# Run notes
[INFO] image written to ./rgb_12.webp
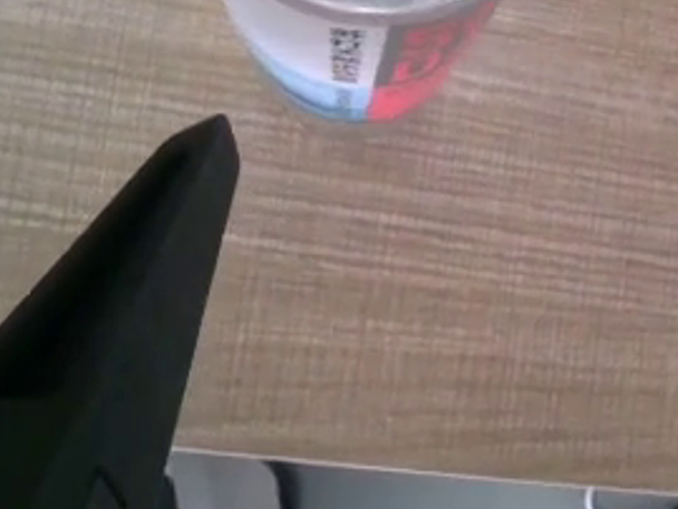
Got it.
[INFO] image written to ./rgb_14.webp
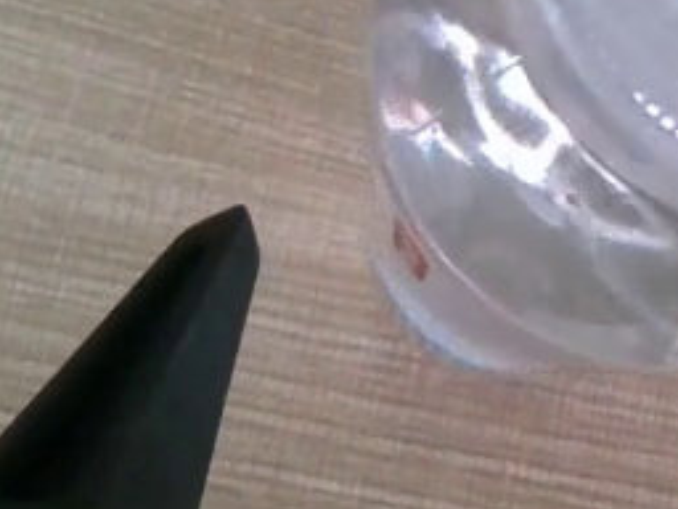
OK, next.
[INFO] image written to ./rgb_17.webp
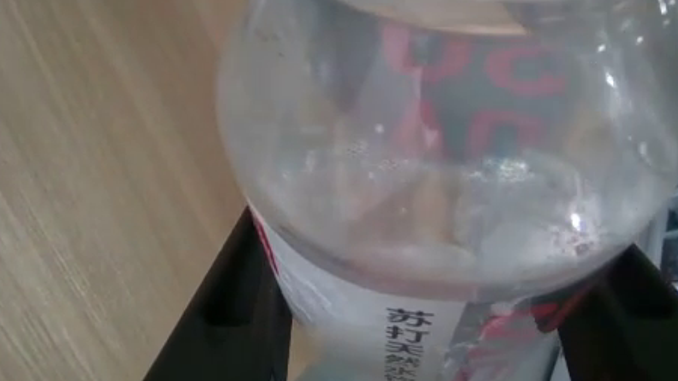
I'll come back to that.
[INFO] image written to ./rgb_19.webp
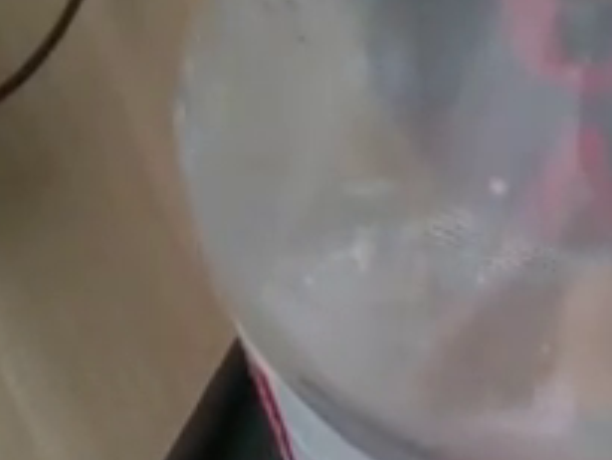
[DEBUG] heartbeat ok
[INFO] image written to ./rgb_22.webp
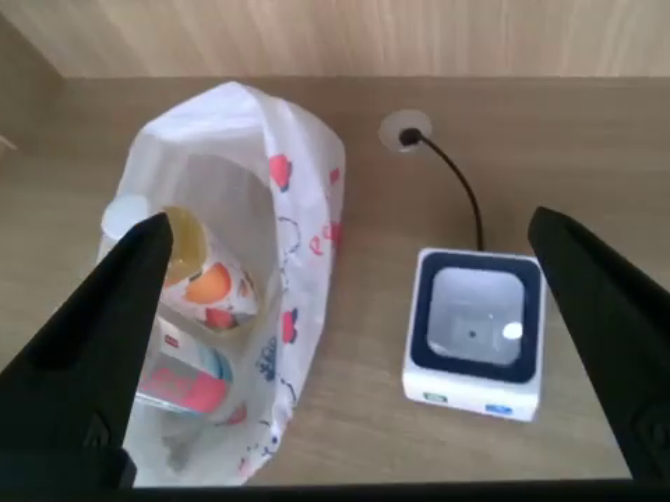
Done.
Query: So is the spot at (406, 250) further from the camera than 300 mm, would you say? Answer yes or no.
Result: yes
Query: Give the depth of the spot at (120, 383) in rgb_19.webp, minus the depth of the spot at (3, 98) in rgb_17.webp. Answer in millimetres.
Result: 74
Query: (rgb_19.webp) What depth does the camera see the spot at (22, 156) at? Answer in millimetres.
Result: 434
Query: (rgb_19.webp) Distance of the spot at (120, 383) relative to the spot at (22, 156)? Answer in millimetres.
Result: 102
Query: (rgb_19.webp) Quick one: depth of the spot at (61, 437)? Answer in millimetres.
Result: 397
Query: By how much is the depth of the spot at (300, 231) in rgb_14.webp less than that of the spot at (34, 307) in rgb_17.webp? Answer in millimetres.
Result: 94
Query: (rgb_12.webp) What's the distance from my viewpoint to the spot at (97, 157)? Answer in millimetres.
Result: 262
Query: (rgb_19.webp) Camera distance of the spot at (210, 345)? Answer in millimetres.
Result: 458
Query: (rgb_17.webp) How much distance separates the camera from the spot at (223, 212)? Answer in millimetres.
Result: 456
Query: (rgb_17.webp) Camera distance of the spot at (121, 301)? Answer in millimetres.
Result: 372
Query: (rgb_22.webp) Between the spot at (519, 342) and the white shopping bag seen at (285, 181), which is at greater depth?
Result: white shopping bag seen at (285, 181)
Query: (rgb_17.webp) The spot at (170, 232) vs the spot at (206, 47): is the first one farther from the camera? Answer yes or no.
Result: no
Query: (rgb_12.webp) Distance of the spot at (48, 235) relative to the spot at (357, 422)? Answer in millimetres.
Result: 108
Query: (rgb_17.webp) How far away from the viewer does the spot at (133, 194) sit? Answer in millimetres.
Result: 398
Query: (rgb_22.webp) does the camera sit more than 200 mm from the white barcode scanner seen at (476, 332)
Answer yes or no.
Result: yes
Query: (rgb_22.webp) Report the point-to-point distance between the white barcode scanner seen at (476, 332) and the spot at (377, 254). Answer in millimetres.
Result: 141
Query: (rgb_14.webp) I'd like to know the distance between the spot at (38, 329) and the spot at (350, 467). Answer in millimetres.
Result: 85
